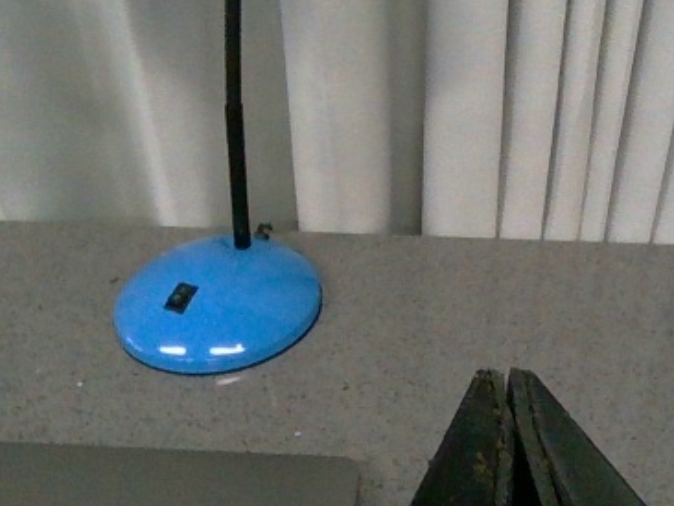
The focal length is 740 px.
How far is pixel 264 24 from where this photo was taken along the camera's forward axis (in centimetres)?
53.3

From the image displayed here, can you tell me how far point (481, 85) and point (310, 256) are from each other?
18.6 centimetres

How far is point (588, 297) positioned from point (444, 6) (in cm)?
22.8

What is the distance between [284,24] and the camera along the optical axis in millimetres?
517

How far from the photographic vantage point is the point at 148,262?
582 mm

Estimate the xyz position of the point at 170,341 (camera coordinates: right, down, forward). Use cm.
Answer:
(-10.2, 5.5, 47.5)

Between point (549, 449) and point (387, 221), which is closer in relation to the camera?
point (549, 449)

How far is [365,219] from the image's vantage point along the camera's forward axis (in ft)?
1.972

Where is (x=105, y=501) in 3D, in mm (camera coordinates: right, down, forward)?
(-115, 125, 388)

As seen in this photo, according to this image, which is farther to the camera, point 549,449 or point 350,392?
point 350,392

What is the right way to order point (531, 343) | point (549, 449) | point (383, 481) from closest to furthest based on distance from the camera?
point (549, 449)
point (383, 481)
point (531, 343)

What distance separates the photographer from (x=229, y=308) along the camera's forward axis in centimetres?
48.7

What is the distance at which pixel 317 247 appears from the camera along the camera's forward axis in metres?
0.586

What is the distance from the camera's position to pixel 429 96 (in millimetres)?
532

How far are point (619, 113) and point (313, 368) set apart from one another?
278 millimetres

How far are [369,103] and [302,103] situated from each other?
4.9cm

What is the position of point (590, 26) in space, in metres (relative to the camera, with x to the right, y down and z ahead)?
(0.165, -0.148, 0.459)

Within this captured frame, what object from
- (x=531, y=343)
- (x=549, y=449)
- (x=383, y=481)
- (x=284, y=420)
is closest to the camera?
(x=549, y=449)

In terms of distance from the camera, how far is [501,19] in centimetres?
46.9

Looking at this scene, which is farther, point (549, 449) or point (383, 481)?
point (383, 481)

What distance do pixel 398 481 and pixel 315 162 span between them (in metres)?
0.265

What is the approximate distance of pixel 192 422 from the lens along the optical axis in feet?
1.443

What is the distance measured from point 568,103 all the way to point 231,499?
13.28 inches
